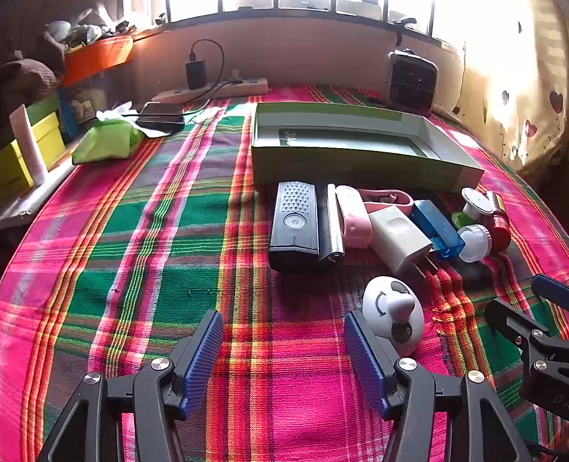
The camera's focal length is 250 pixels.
Depth-wise, which is further back, pixel x=145, y=359 or pixel x=164, y=279?

pixel x=164, y=279

Need depth of pixel x=153, y=196 from the camera.

approx. 20.3 centimeters

Can you tell how far pixel x=129, y=169 is from the camera?

approx. 24.5 centimeters

Distance of pixel x=413, y=381 from the lens?

approx. 5.9 centimeters

How far into the scene is pixel x=114, y=365, counting from the camera?

approx. 9.5 centimeters

What's the distance to pixel x=72, y=300 from the camera position?

approx. 12.2 centimeters

